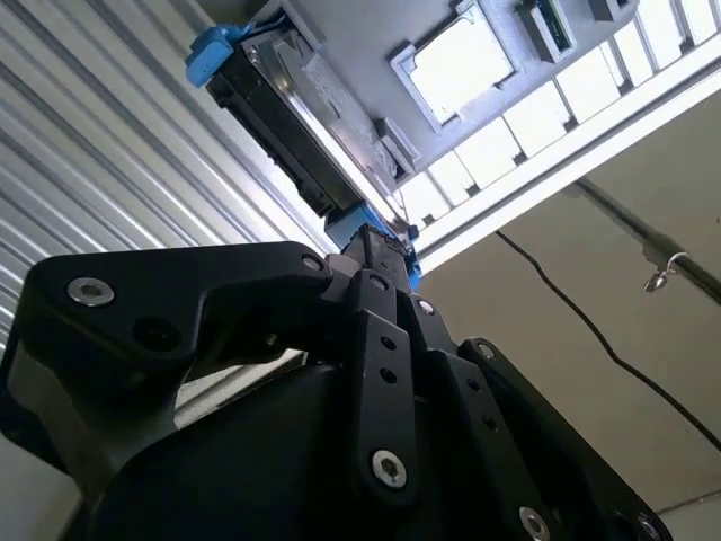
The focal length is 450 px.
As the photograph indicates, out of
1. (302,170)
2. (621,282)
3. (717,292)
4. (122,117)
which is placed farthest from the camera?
(621,282)

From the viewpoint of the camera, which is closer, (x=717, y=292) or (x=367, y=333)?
(x=367, y=333)

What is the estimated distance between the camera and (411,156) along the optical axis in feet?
1.029

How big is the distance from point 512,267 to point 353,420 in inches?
51.72

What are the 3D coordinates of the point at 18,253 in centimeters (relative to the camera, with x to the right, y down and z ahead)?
(-28.7, -1.3, 37.2)

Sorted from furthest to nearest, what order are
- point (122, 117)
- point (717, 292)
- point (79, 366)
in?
point (717, 292) → point (122, 117) → point (79, 366)

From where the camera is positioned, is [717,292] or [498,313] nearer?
[717,292]

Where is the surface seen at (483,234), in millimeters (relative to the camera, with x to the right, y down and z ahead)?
(102, -27, 362)

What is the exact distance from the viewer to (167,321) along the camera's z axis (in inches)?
2.88

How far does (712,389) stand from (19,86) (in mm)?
1960

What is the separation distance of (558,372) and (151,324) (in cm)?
165.7

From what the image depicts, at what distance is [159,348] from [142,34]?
29.3cm

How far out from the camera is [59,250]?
0.372m

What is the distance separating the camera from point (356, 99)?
0.294 m

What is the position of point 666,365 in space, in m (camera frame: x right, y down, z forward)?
(1.027, 0.325, 1.472)

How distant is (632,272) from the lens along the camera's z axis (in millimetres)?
1290

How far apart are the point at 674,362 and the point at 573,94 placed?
5.013 feet

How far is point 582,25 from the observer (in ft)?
0.885

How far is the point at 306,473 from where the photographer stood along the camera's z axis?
0.066 metres

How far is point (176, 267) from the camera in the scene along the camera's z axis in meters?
0.086

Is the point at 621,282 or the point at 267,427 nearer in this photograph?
the point at 267,427

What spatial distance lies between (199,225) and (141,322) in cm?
30.8

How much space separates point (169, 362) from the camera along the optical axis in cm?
6.7
